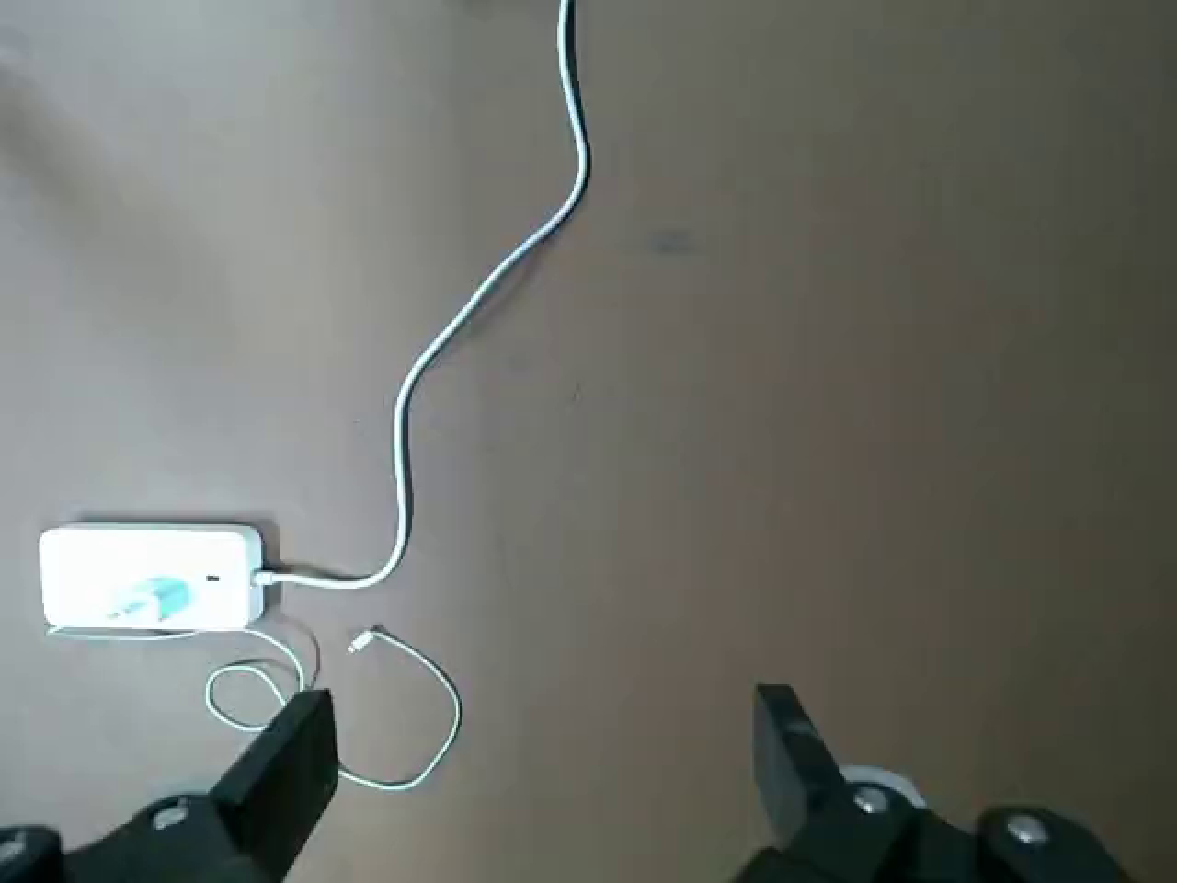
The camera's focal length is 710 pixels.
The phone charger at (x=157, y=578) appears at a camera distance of 60.9 cm.
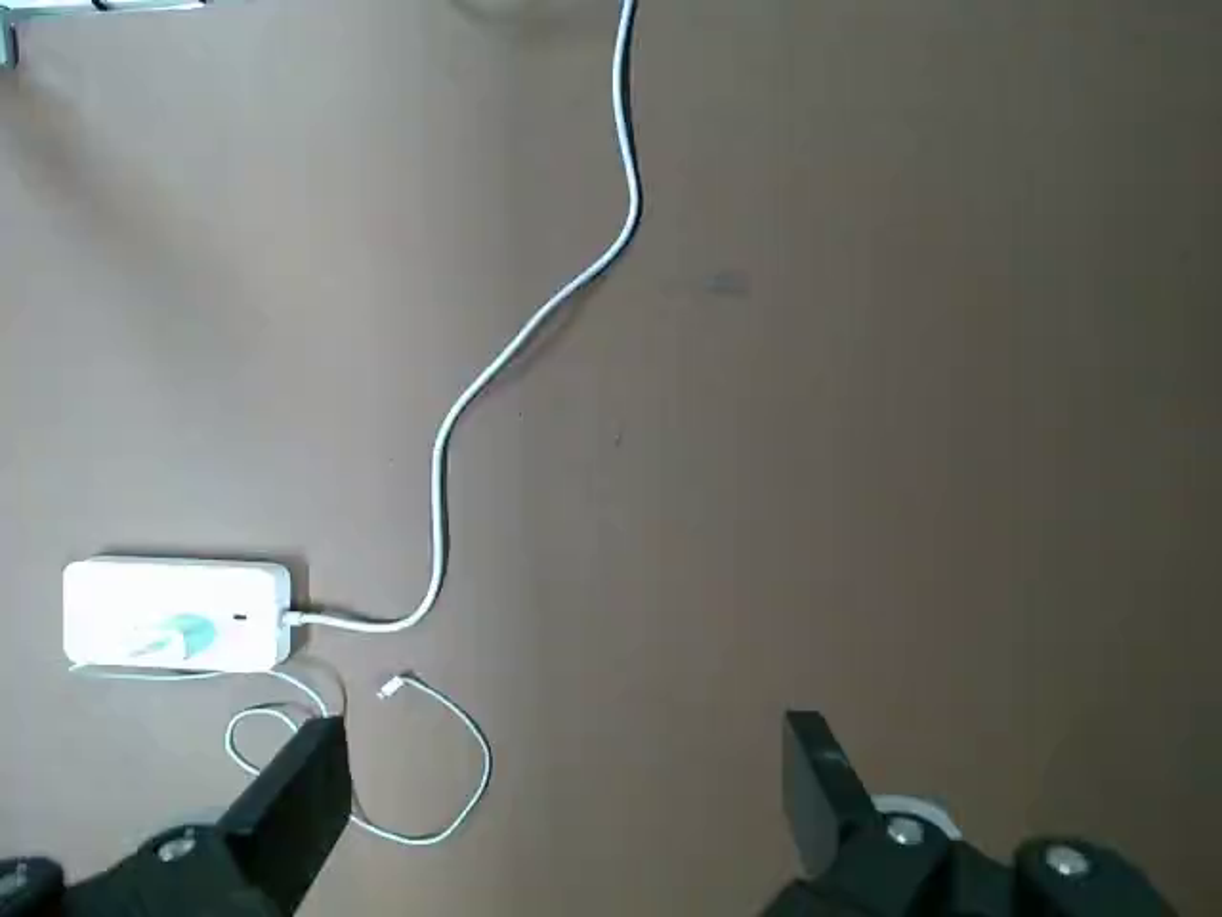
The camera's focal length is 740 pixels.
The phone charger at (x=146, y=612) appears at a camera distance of 61.3 cm.
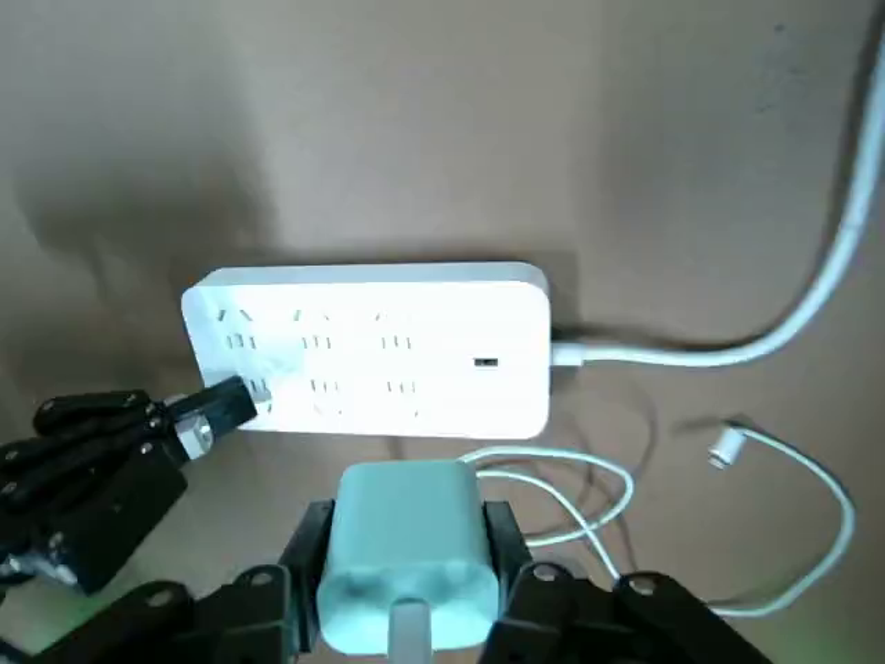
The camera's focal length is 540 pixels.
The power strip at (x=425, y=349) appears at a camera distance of 25.9 cm.
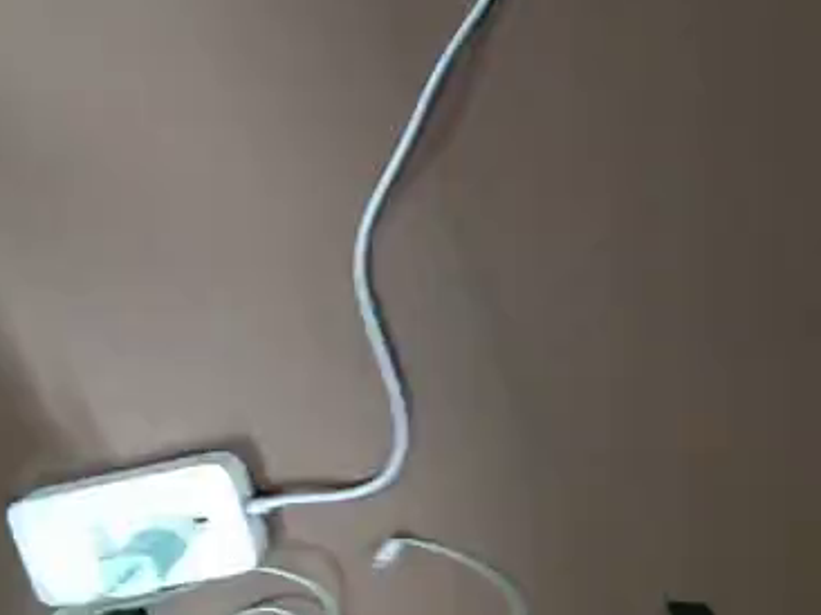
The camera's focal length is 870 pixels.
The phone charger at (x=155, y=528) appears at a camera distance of 63.7 cm.
